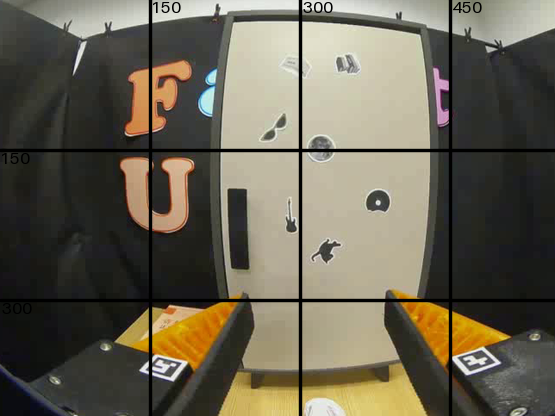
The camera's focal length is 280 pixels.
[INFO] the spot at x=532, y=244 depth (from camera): 28.1 in
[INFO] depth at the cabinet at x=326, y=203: 17.2 in
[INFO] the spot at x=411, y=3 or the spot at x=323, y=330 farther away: the spot at x=411, y=3
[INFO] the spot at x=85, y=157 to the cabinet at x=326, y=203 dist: 37.9 in
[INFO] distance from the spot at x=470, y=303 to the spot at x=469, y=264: 9.2 in
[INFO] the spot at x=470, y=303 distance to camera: 40.1 in
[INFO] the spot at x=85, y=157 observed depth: 35.2 in
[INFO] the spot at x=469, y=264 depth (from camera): 39.8 in
